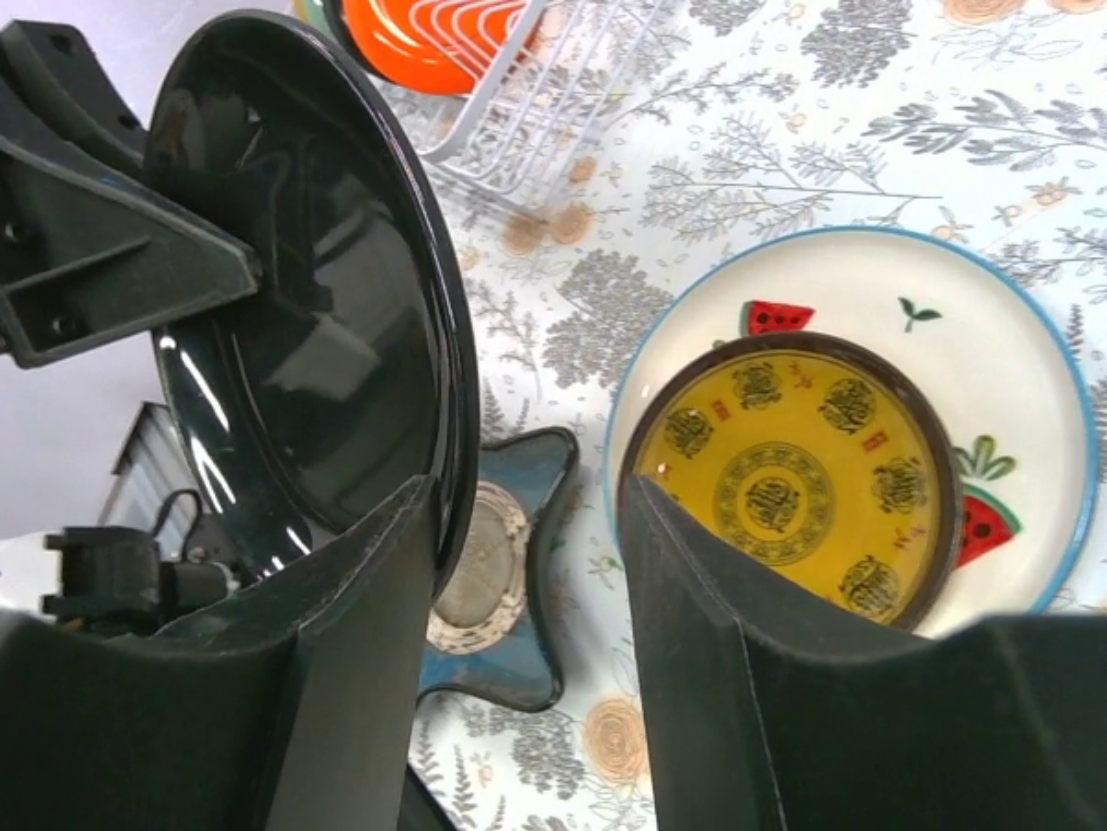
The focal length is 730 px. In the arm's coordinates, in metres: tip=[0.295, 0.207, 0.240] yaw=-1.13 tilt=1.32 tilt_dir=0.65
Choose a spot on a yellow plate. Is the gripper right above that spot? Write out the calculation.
Yellow plate: pixel (791, 440)
Spot straight below the gripper: (531, 490)
Error right in the image ~ -0.014 m, ignoring height (the point only appears right of the landing spot because of the viewpoint)
Error up in the image ~ 0.065 m
Image right, in the arm's axes = (cos(yaw), sin(yaw)) = (cos(-1.13), sin(-1.13)) = (0.427, -0.904)
Image up, in the arm's axes = (-sin(yaw), cos(yaw)) = (0.904, 0.427)
Move = error right * image right + error up * image up = -0.014 * (0.427, -0.904) + 0.065 * (0.904, 0.427) = (0.053, 0.040) m
New position = tip + move = (0.295, 0.207) + (0.053, 0.040) = (0.348, 0.247) m
Distance to move = sqrt(0.053**2 + 0.040**2) = 0.066 m
Lined up (within 0.02 m)? 0.066 >= 0.02, so no
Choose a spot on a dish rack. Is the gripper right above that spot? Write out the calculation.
Dish rack: pixel (506, 140)
Spot straight below the gripper: (531, 490)
Error right in the image ~ -0.193 m
Error up in the image ~ 0.331 m
Image right, in the arm's axes = (cos(yaw), sin(yaw)) = (cos(-1.13), sin(-1.13)) = (0.427, -0.904)
Image up, in the arm's axes = (-sin(yaw), cos(yaw)) = (0.904, 0.427)
Move = error right * image right + error up * image up = -0.193 * (0.427, -0.904) + 0.331 * (0.904, 0.427) = (0.217, 0.316) m
New position = tip + move = (0.295, 0.207) + (0.217, 0.316) = (0.512, 0.523) m
Distance to move = sqrt(0.217**2 + 0.316**2) = 0.383 m
Lined up (within 0.02 m)? 0.383 >= 0.02, so no
